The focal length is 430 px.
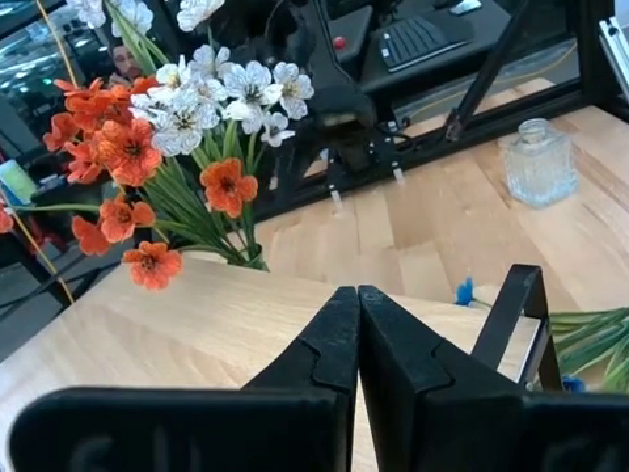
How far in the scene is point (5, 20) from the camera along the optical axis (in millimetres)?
3085

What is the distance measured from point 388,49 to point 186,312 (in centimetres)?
92.6

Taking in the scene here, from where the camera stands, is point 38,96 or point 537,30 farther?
point 38,96

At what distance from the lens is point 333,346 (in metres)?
0.074

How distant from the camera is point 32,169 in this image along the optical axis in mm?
2428

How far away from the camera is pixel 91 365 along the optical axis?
320 mm

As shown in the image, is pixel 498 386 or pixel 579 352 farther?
pixel 579 352

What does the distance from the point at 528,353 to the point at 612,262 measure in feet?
0.892

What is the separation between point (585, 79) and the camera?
617 millimetres

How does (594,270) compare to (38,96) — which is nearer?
(594,270)

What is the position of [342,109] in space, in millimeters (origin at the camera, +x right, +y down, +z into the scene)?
(25, -113, 381)

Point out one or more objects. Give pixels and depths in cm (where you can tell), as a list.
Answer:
- bouquet [173,138]
- small clear glass jar [541,160]
- shelf board [152,342]: 31.0 cm

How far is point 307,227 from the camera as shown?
2.225ft

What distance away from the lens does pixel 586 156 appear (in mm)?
536

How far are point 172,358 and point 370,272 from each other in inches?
11.48

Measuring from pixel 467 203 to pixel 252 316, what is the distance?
14.81 inches

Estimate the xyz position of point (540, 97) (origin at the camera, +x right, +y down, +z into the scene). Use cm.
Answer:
(36.0, -22.0, 67.5)

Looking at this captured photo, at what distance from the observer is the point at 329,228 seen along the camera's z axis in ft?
2.119
